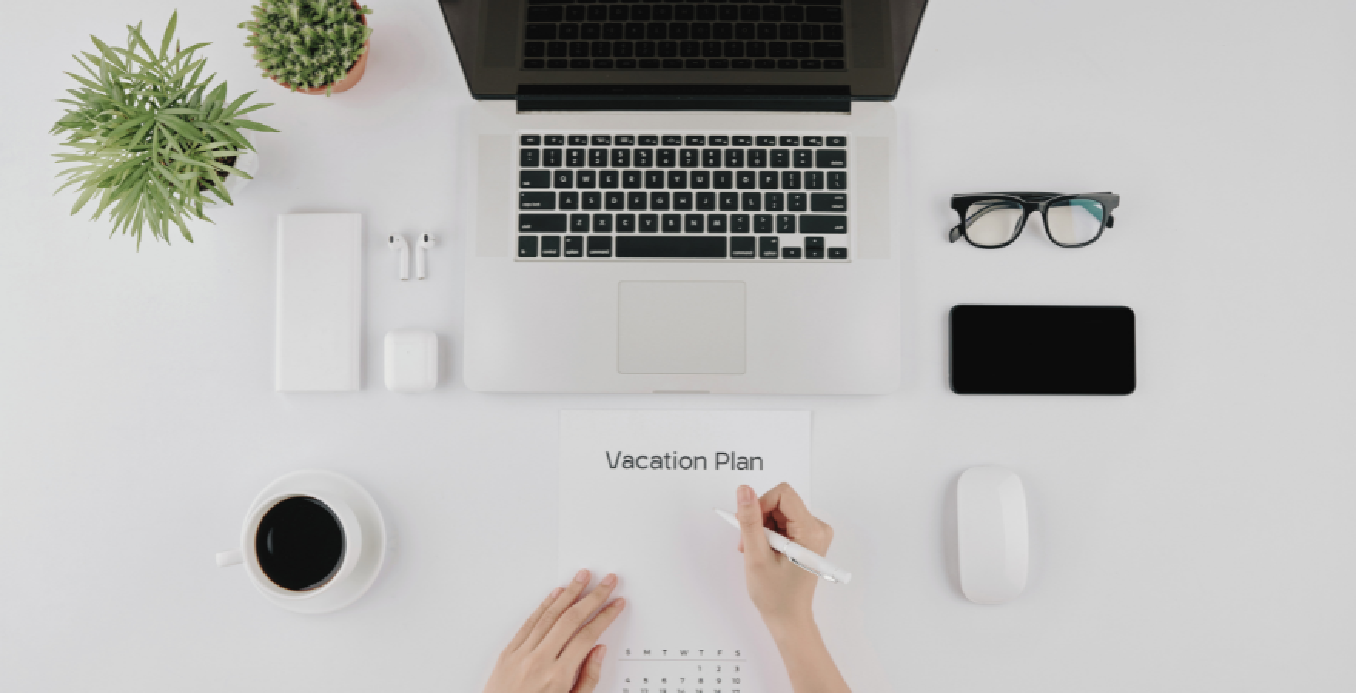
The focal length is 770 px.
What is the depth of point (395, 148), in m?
0.668
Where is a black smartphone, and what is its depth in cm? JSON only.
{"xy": [1042, 350], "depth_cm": 64.4}
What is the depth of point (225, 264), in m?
0.667
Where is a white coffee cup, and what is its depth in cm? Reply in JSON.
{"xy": [253, 556], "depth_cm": 58.7}
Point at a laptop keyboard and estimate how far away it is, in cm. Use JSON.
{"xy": [681, 197], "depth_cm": 63.5}
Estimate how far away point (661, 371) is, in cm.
62.6
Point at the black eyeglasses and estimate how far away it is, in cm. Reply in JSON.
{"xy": [1017, 207], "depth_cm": 64.1}
